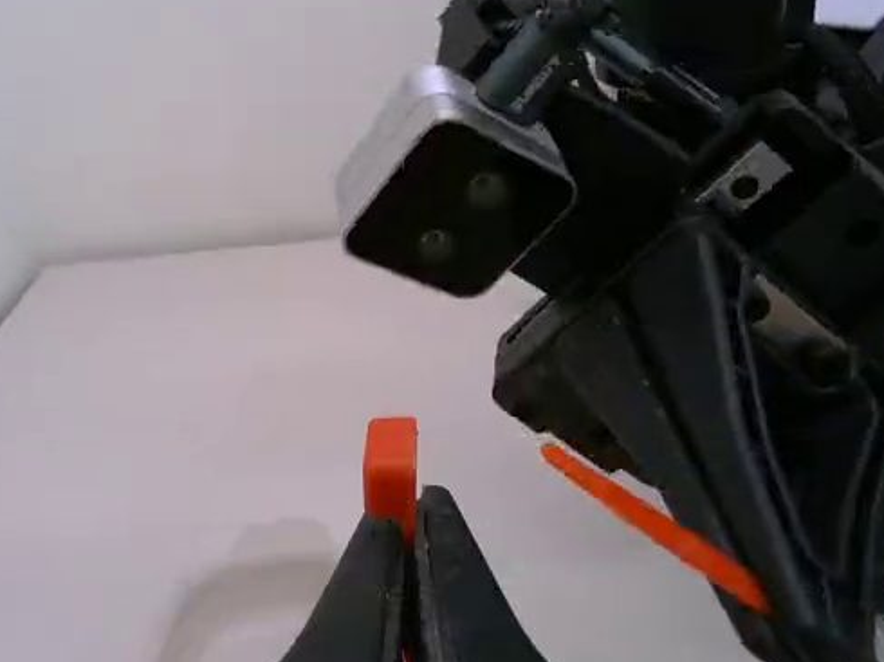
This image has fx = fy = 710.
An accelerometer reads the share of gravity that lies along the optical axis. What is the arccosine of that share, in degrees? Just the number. 57
